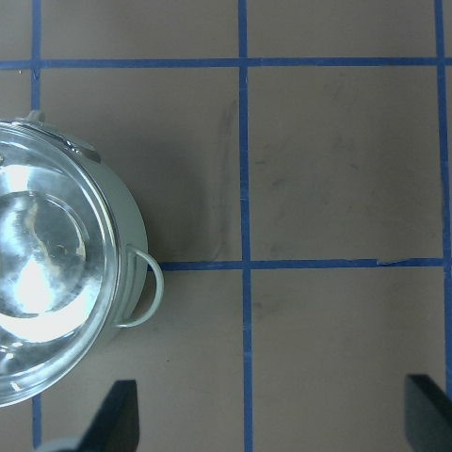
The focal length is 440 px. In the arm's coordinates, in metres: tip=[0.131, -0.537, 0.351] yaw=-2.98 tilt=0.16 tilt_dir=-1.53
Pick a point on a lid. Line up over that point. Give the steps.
Lid: pixel (24, 250)
Spot straight below the gripper: (241, 296)
Gap right in the image ≈ -0.222 m
Gap up in the image ≈ 0.057 m
Image right, in the arm's axes = (cos(yaw), sin(yaw)) = (cos(-2.98), sin(-2.98)) = (-0.987, -0.161)
Image up, in the arm's axes = (-sin(yaw), cos(yaw)) = (0.161, -0.987)
Move = gap right * image right + gap up * image up = -0.222 * (-0.987, -0.161) + 0.057 * (0.161, -0.987) = (0.228, -0.021) m
New position = tip + move = (0.131, -0.537) + (0.228, -0.021) = (0.359, -0.558) m
Length of the move = sqrt(0.228^2 + (-0.021)^2) = 0.229 m
Lined up before moving (within 0.02 m)? 0.229 >= 0.02, so no
